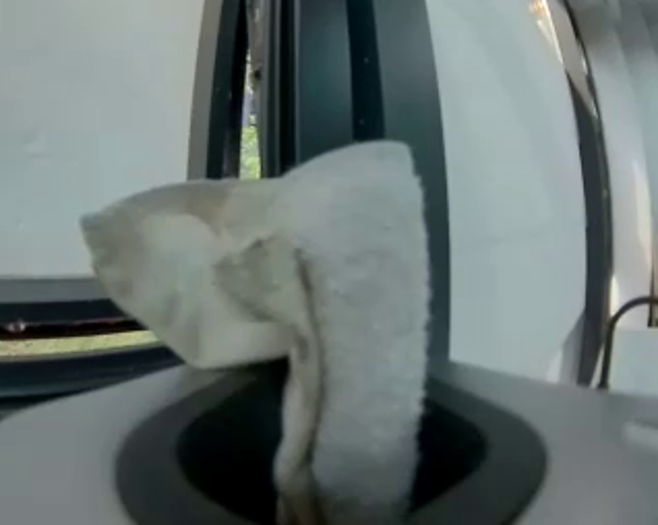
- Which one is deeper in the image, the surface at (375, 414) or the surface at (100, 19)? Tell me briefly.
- That's the surface at (100, 19).
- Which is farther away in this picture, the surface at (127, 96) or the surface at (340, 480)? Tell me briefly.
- The surface at (127, 96) lies farther out.
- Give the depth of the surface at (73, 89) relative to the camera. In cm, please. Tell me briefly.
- I'd say 12.9 cm.
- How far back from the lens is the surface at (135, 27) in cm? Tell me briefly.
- The surface at (135, 27) sits about 14.1 cm away.
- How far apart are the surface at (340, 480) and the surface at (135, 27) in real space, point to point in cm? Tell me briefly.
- The distance is about 25.0 cm.
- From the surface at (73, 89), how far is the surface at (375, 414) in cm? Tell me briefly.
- About 21.6 cm, straight-line.
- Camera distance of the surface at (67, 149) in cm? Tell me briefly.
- 13.5 cm from the camera.
